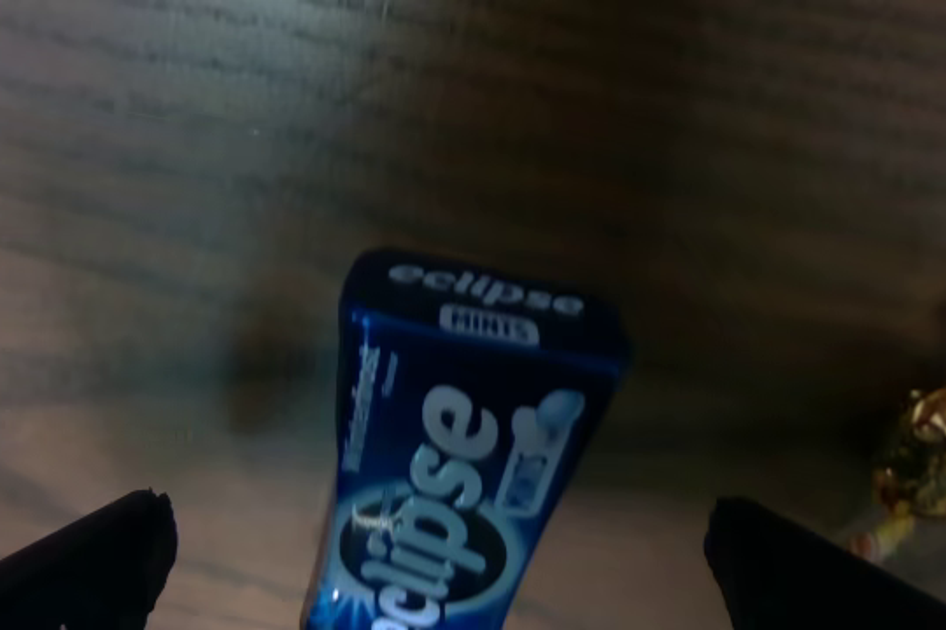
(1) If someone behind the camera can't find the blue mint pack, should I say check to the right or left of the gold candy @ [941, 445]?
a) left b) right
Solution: a
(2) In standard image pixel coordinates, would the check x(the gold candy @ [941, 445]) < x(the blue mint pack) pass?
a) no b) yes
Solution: a
